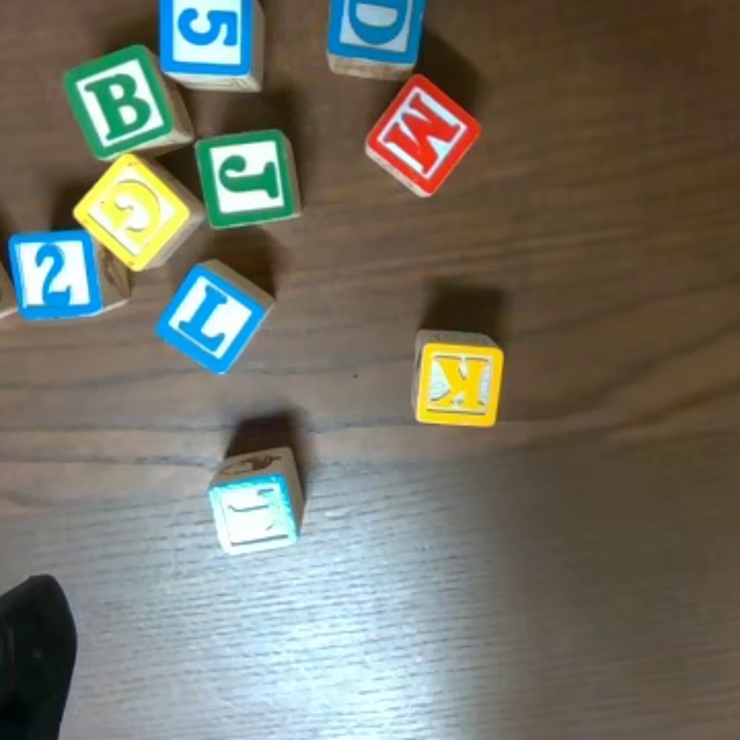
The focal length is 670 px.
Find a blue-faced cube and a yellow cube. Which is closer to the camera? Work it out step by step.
Blue-faced cube: at (255, 492), depth ≈ 25.4 cm
Yellow cube: at (140, 214), depth ≈ 23.1 cm
Comparison: 23.1 < 25.4
Closer to the camera: yellow cube
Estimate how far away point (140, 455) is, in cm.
28.1
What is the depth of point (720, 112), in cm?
26.0
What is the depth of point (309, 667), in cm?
30.6
